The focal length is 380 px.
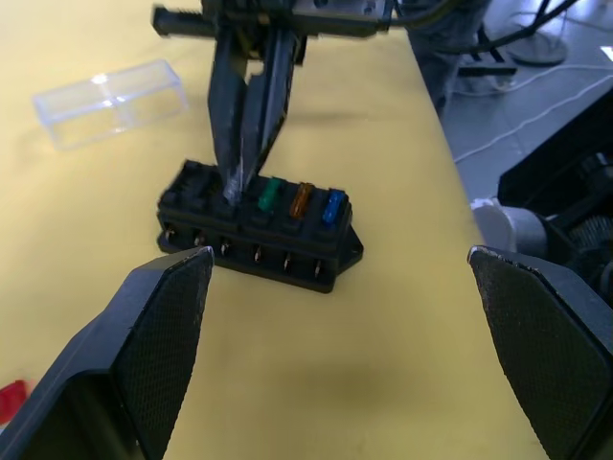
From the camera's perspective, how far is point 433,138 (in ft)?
0.845

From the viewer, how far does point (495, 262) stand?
9.0cm

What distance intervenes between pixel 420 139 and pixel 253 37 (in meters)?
0.136

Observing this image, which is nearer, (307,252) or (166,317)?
(166,317)

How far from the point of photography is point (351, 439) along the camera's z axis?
0.141 metres

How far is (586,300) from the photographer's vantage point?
6.6 centimetres

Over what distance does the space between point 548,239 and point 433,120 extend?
20.5 cm

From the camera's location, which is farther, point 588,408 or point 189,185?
point 189,185

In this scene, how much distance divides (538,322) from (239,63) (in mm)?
158

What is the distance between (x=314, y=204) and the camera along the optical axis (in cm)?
17.4

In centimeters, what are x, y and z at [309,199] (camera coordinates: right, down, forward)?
(0.2, -1.4, 17.6)

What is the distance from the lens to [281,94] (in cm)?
16.4

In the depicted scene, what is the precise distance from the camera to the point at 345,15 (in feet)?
0.509

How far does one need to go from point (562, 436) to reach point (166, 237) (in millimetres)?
168

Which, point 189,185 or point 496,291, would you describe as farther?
point 189,185

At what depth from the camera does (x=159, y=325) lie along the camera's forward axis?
0.069 m

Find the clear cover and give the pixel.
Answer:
(111,101)

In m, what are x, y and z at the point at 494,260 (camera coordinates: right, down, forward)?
(0.046, 0.007, 0.090)
